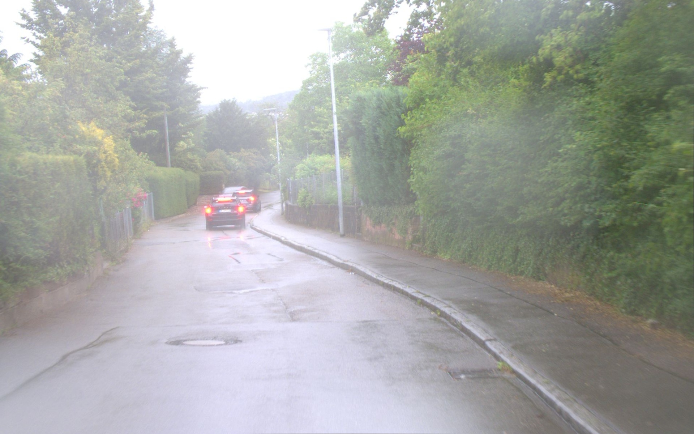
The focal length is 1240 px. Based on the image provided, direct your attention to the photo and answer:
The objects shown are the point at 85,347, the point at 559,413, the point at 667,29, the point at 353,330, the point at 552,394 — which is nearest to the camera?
the point at 559,413

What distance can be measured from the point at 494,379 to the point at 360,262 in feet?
48.1

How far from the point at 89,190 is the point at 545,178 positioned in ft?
24.6

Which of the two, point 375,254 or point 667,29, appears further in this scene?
point 375,254

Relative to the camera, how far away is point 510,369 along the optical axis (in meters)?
10.3

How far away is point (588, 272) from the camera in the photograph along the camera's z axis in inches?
585

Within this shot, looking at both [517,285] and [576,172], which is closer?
[576,172]

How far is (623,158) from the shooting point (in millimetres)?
10655

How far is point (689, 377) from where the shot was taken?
29.6 feet

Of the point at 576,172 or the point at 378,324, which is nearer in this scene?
the point at 576,172

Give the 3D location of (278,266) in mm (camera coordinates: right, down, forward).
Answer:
(-1407, 1152, 26503)

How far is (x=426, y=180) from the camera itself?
76.2 feet

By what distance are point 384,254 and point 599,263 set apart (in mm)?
12664

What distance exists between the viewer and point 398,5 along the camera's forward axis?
15.3m

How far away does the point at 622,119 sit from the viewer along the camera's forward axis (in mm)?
11179

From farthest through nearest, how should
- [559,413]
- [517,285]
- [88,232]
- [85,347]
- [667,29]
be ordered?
[88,232] > [517,285] > [85,347] > [667,29] > [559,413]

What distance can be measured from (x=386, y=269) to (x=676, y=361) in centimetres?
1236

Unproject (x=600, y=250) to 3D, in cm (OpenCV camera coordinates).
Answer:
(292, 43, 1416)

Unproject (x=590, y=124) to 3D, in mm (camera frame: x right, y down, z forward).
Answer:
(2686, -955, 13542)

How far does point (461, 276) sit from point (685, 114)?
8.55 m

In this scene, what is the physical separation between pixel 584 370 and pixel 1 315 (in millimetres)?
6616

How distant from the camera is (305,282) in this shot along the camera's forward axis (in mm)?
21933

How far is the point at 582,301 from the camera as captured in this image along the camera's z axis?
1430 centimetres
